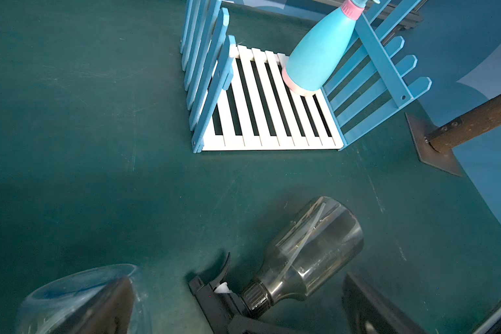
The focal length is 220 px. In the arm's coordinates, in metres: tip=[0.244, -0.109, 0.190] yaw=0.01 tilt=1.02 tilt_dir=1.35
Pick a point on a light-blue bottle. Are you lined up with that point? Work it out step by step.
Light-blue bottle: pixel (319, 52)
Going straight down, the gripper lands at: (180, 280)
Error right in the image ≈ 0.172 m
Error up in the image ≈ 0.310 m
Image right, in the arm's axes = (cos(yaw), sin(yaw)) = (cos(0.01), sin(0.01)) = (1.000, 0.010)
Image up, in the arm's axes = (-sin(yaw), cos(yaw)) = (-0.010, 1.000)
Move = error right × image right + error up × image up = 0.172 × (1.000, 0.010) + 0.310 × (-0.010, 1.000) = (0.169, 0.312) m
Target = tip + move = (0.244, -0.109) + (0.169, 0.312) = (0.413, 0.203) m
Length of the move = √(0.169² + 0.312²) = 0.355 m
Lined up (within 0.02 m)? 0.355 ≥ 0.02, so no
